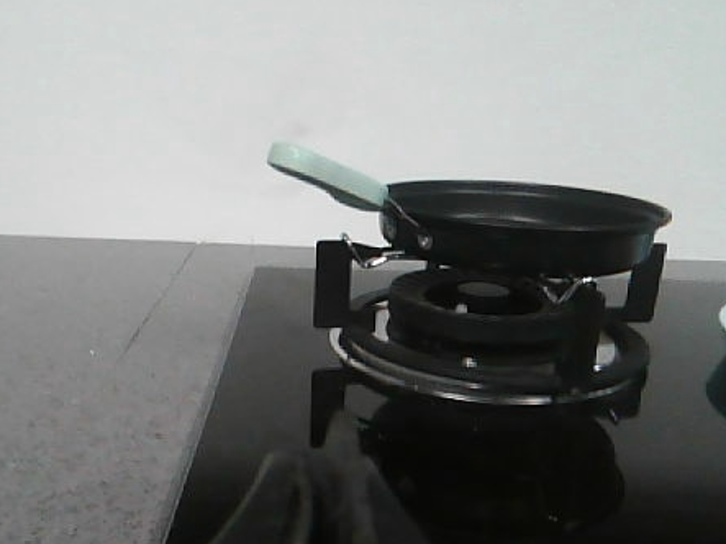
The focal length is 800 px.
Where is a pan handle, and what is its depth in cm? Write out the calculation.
Position in the image: (349, 185)
Edges: (270, 147), (383, 203)
Apparent size = √((383 - 270)² + (203 - 147)²) = 126 px
Actual size ≈ 6.2 cm
Distance from the camera = focal length · actual size / apparent size = 800 · 6.2 / 126 = 39.4 cm
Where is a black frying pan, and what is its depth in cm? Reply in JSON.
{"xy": [448, 225], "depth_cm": 39.0}
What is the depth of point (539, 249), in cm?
38.6
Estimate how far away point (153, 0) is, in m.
0.663
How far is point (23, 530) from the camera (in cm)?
29.1
